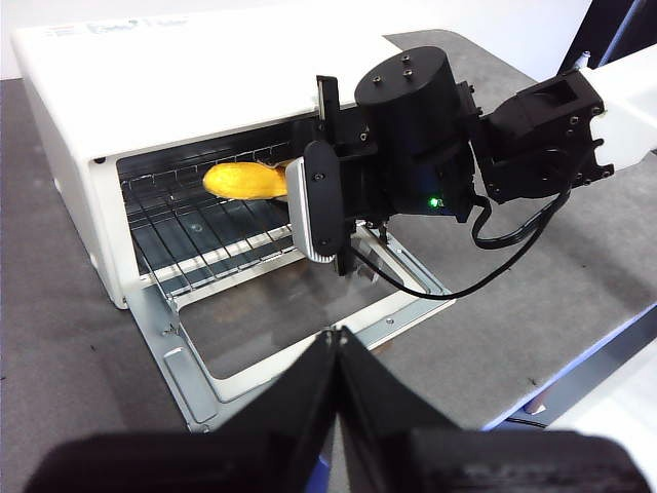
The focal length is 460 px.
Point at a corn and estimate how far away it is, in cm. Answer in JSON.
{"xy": [244, 181], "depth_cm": 37.2}
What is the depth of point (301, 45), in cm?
47.2
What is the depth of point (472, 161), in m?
0.322
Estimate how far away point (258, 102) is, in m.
0.388
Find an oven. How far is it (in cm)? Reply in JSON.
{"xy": [205, 72], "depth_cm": 40.7}
